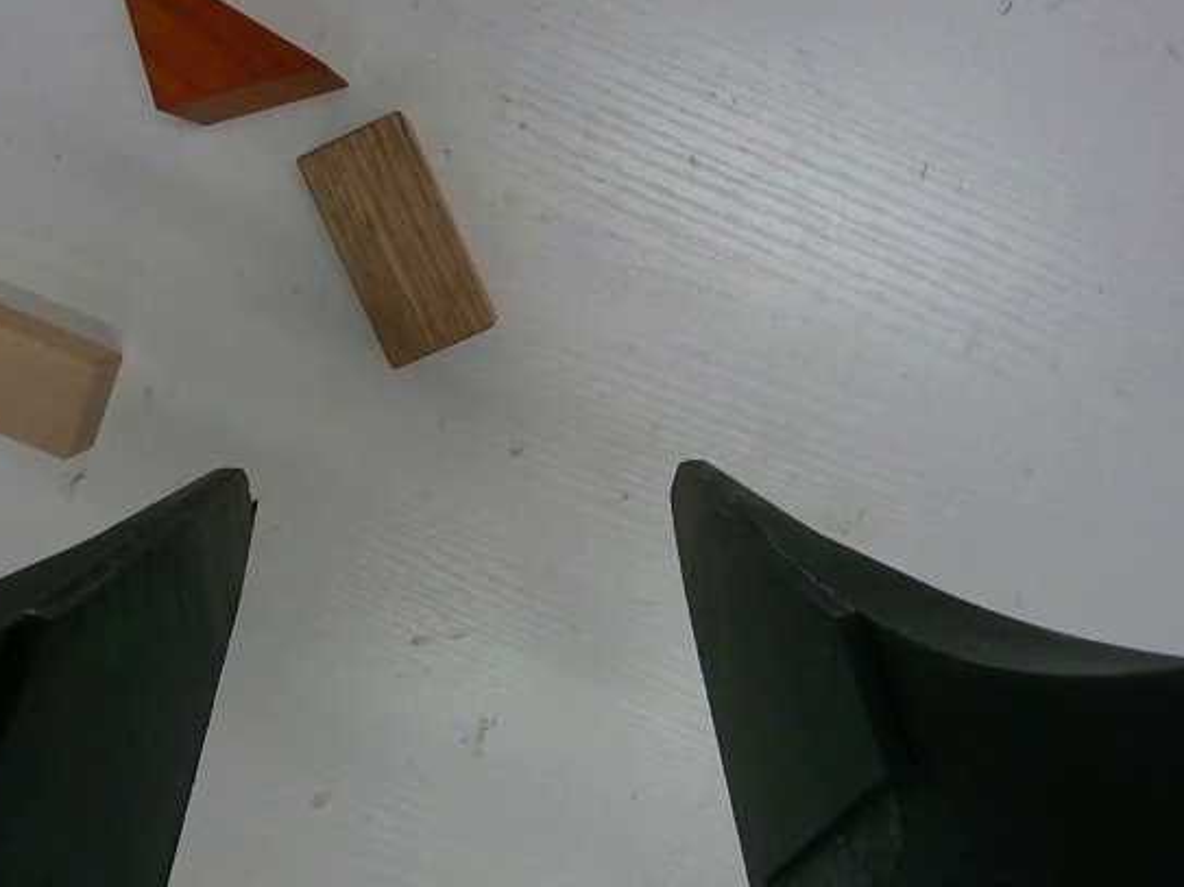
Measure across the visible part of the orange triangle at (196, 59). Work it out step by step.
True size ≈ 2.8 cm
Edge pixels: (166, 110), (228, 7)
Size in pixels = √((228 − 166)² + (110 − 7)²) = 120 px
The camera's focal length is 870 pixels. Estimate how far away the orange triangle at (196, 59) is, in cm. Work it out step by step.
Depth = focal length × true size / size in pixels = 870 × 2.8 / 120 = 20.3 cm
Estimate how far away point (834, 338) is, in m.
0.228
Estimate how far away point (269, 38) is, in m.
0.198
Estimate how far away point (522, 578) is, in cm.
24.3
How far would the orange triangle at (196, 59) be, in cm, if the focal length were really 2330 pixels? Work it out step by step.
Depth = focal length × true size / size in pixels = 2330 × 2.8 / 120 = 54.4 cm
